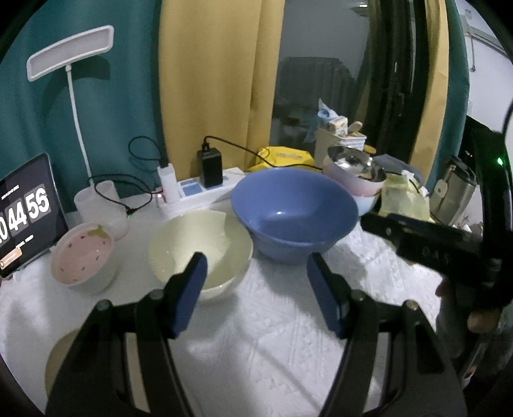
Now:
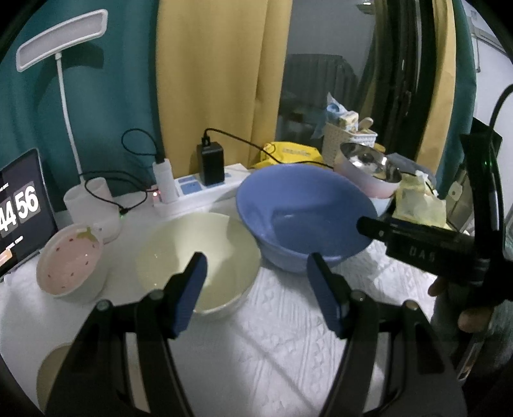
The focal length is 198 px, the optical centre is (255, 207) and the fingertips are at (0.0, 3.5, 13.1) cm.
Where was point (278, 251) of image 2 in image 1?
[270, 241]
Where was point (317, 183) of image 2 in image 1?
[305, 184]
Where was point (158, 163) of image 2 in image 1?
[162, 167]
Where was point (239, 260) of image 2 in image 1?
[235, 252]
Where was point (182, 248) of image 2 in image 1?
[185, 243]
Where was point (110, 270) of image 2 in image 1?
[120, 264]
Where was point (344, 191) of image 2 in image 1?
[331, 191]
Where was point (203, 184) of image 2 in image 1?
[203, 187]
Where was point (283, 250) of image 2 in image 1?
[274, 240]
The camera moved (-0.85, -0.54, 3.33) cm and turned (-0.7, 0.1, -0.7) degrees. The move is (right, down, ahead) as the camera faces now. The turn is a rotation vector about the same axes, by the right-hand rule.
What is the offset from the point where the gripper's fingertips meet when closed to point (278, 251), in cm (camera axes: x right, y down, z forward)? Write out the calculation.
Same point in image 1: (270, 241)
Lens distortion: small
Without the rotation = (270, 241) rotated by (0.7, -0.1, 0.7) degrees = (269, 239)
Disparity in y = 239 - 251 = -12 px
Pixels from centre = 239 - 207 = 32 px
Depth = (focal length * move down - pixels from centre * move ahead) / disparity = (198 * (-0.54) - 32 * 3.33) / (-12) = (-106.92 - 106.56) / (-12) = -213.48 / (-12) = 17.8 cm
Right of the camera: about 2.2 cm
Down from the camera: about 4.1 cm
From the fingertips = (right, down, depth) - fingertips = (2.2, 4.1, 17.8) - (0.0, 3.5, 13.1) = (2.2, 0.6, 4.7) cm
Between the fingers? no
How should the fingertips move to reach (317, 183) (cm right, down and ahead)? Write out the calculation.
Same point in image 1: (305, 184)
Lens distortion: too large to triangulate
Depth by eye: about 27.3 cm
Right of the camera: about 9.1 cm
Down from the camera: about -3.3 cm
From the fingertips = (right, down, depth) - fingertips = (9.1, -3.3, 27.3) - (0.0, 3.5, 13.1) = (9.1, -6.8, 14.2) cm
Between the fingers? no
